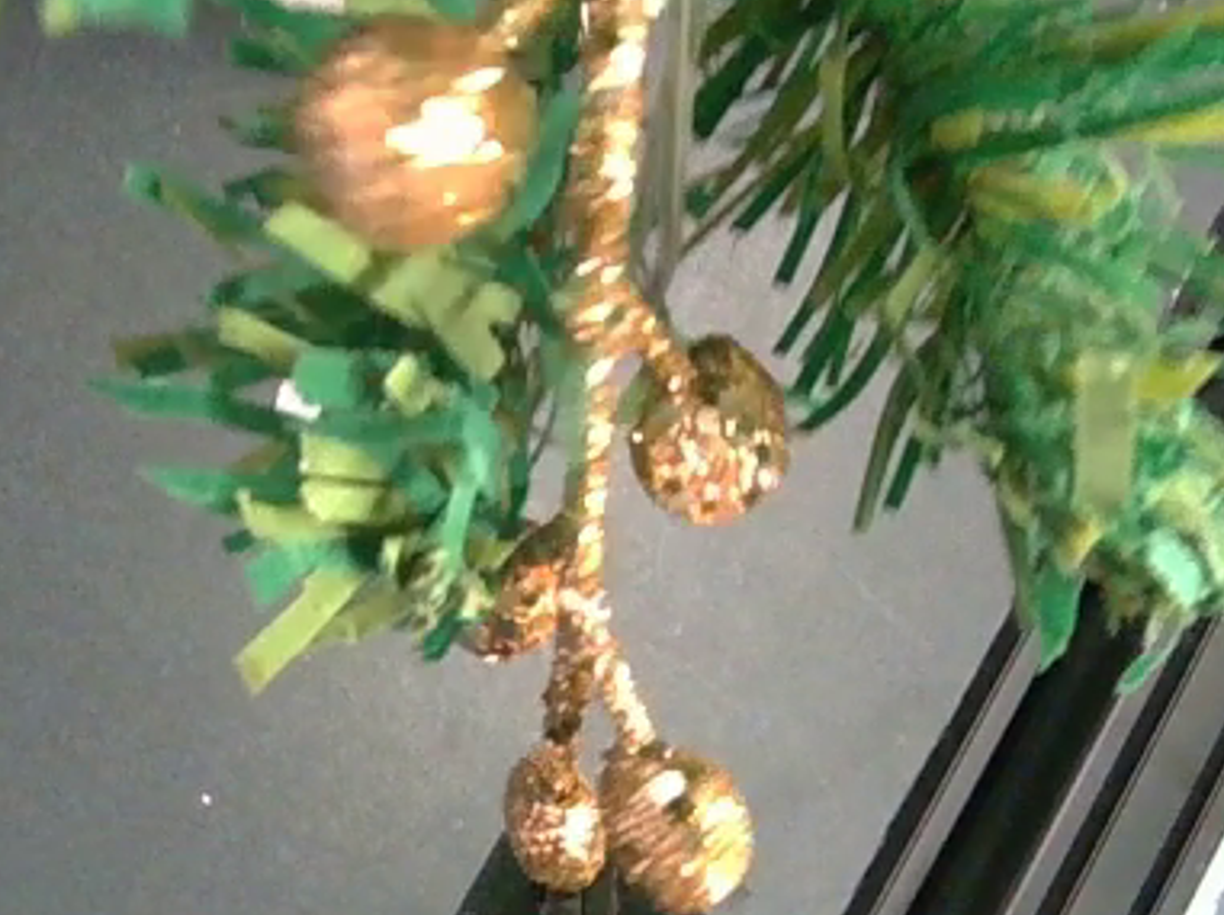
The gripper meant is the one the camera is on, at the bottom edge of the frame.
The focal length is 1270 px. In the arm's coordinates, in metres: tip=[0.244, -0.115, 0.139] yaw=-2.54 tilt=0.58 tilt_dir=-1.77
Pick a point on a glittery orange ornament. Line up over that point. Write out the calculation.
Glittery orange ornament: pixel (682, 842)
Going straight down, the gripper lands at: (271, 611)
Gap right in the picture ≈ -0.002 m
Gap up in the picture ≈ 0.010 m, after correcting for the viewing angle (in raw pixels, the point is below the landing spot)
Picture right, in the arm's axes = (cos(yaw), sin(yaw)) = (cos(-2.54), sin(-2.54)) = (-0.824, -0.566)
Picture up, in the arm's axes = (-sin(yaw), cos(yaw)) = (0.566, -0.824)
Move = gap right × picture right + gap up × picture up = -0.002 × (-0.824, -0.566) + 0.010 × (0.566, -0.824) = (0.007, -0.007) m
New position = tip + move = (0.244, -0.115) + (0.007, -0.007) = (0.251, -0.122) m
Length of the move = √(0.007² + (-0.007)²) = 0.010 m
Lined up to begin with (within 0.02 m)? 0.010 < 0.02, so yes
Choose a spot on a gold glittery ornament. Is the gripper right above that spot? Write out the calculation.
Gold glittery ornament: pixel (711, 451)
Going straight down, the gripper lands at: (271, 611)
Gap right in the picture ≈ 0.000 m
Gap up in the picture ≈ 0.035 m
Picture right, in the arm's axes = (cos(yaw), sin(yaw)) = (cos(-2.54), sin(-2.54)) = (-0.824, -0.566)
Picture up, in the arm's axes = (-sin(yaw), cos(yaw)) = (0.566, -0.824)
Move = gap right × picture right + gap up × picture up = 0.000 × (-0.824, -0.566) + 0.035 × (0.566, -0.824) = (0.020, -0.029) m
New position = tip + move = (0.244, -0.115) + (0.020, -0.029) = (0.264, -0.144) m
Length of the move = √(0.020² + (-0.029)²) = 0.035 m
Lined up (within 0.02 m)? 0.035 ≥ 0.02, so no
